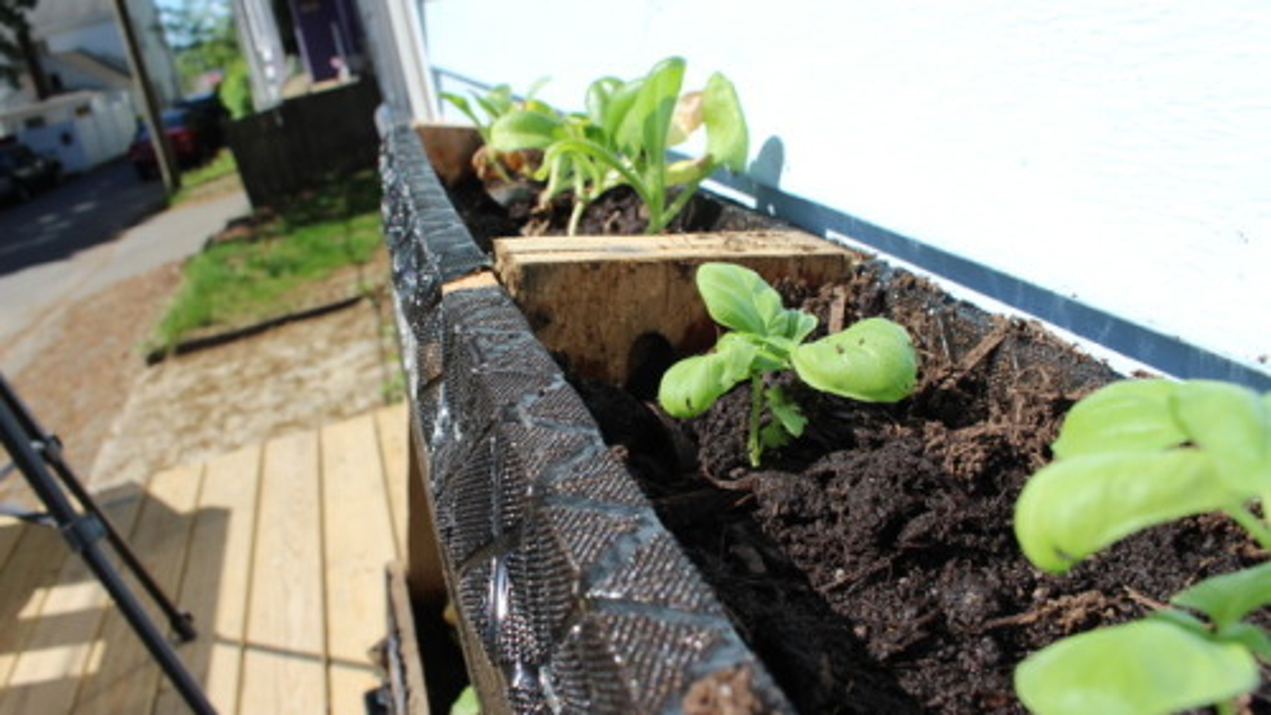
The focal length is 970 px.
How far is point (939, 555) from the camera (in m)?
0.285
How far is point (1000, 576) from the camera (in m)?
0.277
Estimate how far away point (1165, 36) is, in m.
0.288
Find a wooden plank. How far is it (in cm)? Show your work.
Pixel: (641, 288)
Edge pixels: (522, 309), (847, 258)
Size in pixels = √((847 - 522)² + (309 - 258)²) = 329 px
True size ≈ 13.5 cm
Depth = focal length · true size / size in pixels = 970 · 13.5 / 329 = 39.8 cm
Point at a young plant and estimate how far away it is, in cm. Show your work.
Pixel: (781, 349)
Edge pixels: (674, 365), (916, 367)
Size in pixels = √((916 - 674)² + (367 - 365)²) = 242 px
True size ≈ 7.4 cm
Depth = focal length · true size / size in pixels = 970 · 7.4 / 242 = 29.7 cm
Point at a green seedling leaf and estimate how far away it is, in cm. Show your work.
Pixel: (1112, 502)
Edge pixels: (1015, 527), (1213, 474)
Size in pixels = √((1213 - 1015)² + (527 - 474)²) = 205 px
True size ≈ 3.7 cm
Depth = focal length · true size / size in pixels = 970 · 3.7 / 205 = 17.5 cm
